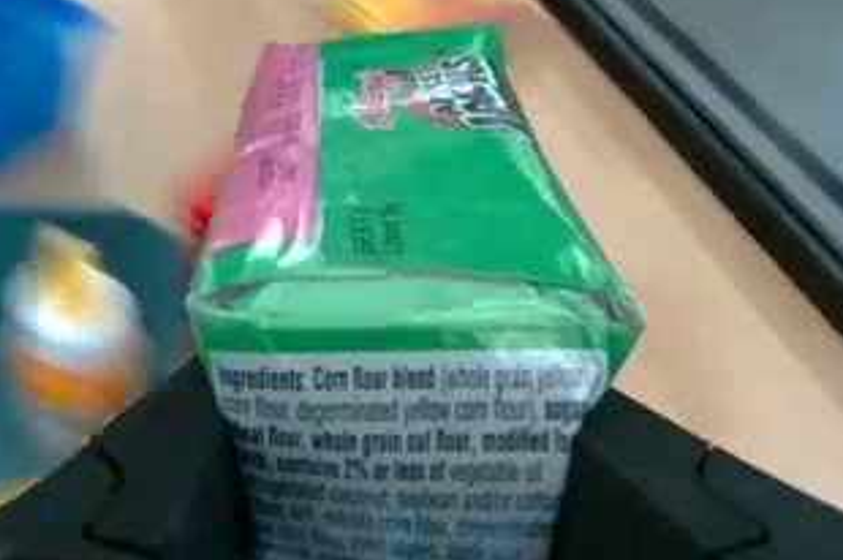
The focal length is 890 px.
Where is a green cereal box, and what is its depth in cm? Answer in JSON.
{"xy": [417, 319], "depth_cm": 7.9}
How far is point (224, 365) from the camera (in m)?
0.084
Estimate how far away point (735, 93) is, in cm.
201.3
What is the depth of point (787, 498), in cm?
6.6
